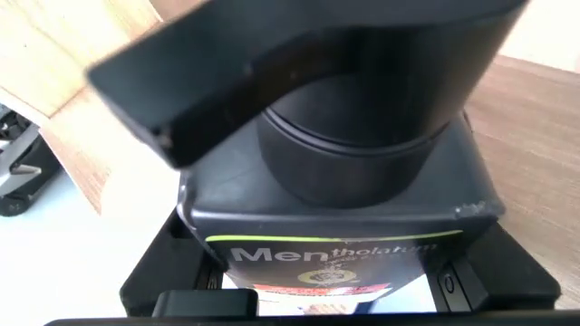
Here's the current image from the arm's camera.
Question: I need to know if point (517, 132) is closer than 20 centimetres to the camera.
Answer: no

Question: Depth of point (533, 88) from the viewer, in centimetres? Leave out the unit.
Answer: 34.7

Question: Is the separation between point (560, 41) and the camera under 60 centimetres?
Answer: yes

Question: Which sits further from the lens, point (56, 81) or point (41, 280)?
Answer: point (41, 280)

